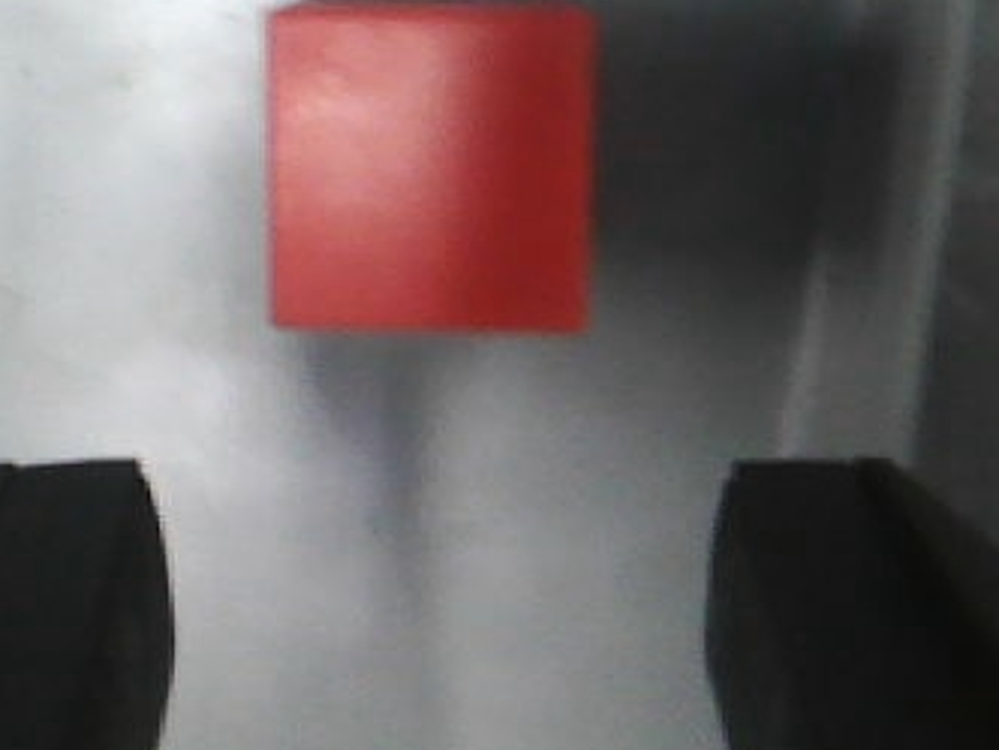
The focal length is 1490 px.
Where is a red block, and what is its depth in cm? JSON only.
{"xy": [431, 128], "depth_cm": 16.5}
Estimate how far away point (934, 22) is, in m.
0.19
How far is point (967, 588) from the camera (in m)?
0.09
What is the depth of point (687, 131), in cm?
19.2
